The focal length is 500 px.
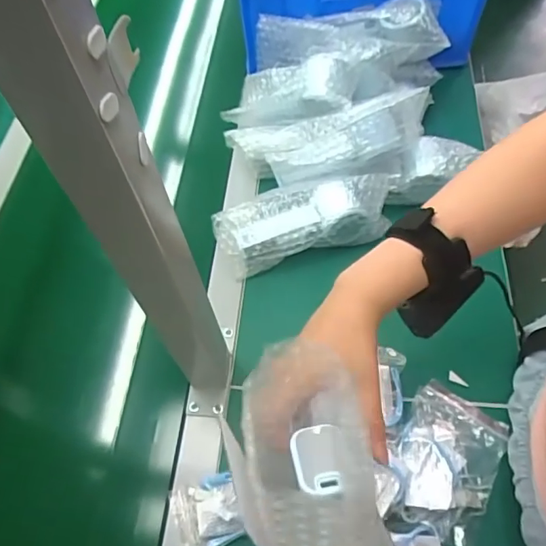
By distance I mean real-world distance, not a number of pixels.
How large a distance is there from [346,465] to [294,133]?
1.390ft

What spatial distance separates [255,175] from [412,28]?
26.3cm

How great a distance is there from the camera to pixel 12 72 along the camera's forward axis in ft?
0.665

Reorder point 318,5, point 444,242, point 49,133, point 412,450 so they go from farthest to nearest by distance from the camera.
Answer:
point 318,5 → point 412,450 → point 444,242 → point 49,133

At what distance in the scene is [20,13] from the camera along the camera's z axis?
0.182m

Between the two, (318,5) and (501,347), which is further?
(318,5)

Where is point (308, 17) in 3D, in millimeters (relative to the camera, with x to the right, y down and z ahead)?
(46, -328, 647)

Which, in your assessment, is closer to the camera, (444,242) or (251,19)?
(444,242)

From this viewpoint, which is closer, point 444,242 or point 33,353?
point 444,242

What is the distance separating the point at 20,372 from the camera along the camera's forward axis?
721mm

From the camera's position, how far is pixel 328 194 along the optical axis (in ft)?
1.857

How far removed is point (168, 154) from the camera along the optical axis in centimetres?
218.2

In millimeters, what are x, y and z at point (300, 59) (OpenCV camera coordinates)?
(36, -277, 655)

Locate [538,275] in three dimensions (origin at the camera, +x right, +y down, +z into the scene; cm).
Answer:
(28.8, 0.3, 54.8)

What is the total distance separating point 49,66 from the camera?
201mm

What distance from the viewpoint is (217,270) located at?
0.583 meters

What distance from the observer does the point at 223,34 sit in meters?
1.137

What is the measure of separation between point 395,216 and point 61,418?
22.59 inches

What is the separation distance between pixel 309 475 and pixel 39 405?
617 mm

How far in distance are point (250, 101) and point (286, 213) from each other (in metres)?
0.199

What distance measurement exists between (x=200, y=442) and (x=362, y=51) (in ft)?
1.577

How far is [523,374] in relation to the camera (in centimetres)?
43.8

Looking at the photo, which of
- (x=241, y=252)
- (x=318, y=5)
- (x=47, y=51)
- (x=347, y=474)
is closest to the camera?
(x=47, y=51)
